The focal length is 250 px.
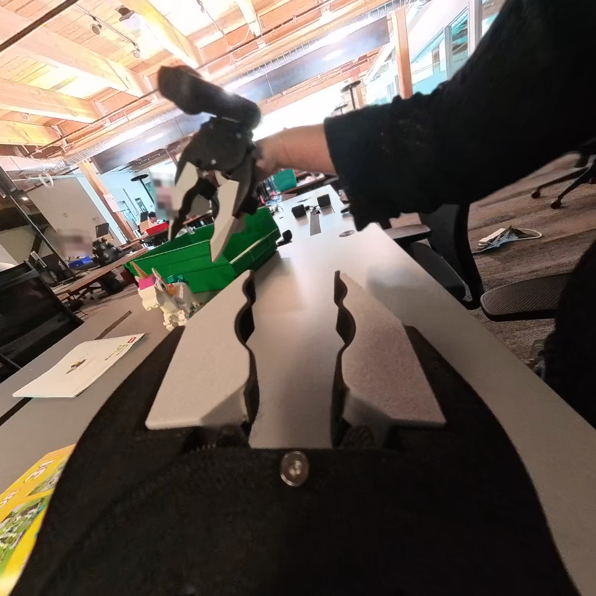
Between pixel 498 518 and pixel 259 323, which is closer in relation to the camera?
pixel 498 518

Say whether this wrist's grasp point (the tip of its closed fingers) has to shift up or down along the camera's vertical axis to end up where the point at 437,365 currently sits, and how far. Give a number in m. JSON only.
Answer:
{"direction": "down", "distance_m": 0.036}

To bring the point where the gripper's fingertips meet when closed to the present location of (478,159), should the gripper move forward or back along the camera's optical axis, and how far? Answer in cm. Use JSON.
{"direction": "forward", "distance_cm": 11.8}

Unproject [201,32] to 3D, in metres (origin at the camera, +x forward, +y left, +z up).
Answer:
(4.343, 1.679, 4.618)

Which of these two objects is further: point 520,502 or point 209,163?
point 209,163

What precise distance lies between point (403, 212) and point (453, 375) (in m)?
0.324

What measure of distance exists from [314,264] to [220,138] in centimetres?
23.8

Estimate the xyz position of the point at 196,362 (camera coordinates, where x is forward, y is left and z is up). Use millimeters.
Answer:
(78, 32, -20)

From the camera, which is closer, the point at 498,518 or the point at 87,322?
the point at 498,518

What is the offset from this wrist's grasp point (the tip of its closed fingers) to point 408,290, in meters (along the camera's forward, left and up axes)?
(0.135, -0.127, -0.006)

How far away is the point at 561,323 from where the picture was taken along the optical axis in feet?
0.607

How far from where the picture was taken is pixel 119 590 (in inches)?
1.45

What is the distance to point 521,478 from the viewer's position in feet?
0.172

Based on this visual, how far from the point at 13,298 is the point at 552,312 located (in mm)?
2409

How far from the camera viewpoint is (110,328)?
53.2 centimetres

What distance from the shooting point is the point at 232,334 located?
89 mm

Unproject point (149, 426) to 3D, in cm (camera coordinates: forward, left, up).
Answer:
(6.1, 3.6, -3.1)

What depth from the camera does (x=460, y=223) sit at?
68.6 centimetres

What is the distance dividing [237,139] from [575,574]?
388 mm

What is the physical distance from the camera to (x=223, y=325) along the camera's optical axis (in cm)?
9.3

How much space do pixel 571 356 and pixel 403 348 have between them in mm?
167

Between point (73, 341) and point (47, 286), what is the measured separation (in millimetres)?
1708

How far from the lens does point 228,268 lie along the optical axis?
1.483ft

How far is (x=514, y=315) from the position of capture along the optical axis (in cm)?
38.0

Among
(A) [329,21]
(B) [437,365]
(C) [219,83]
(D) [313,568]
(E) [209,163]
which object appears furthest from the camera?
(C) [219,83]

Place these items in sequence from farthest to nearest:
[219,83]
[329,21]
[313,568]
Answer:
[219,83], [329,21], [313,568]

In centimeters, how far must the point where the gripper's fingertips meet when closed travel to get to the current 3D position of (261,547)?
12.5
